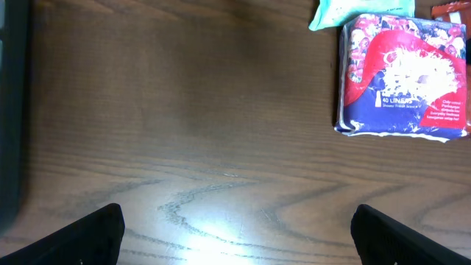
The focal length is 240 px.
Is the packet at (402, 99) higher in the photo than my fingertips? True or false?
True
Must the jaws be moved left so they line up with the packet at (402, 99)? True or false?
False
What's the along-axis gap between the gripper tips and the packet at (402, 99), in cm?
15.8 cm
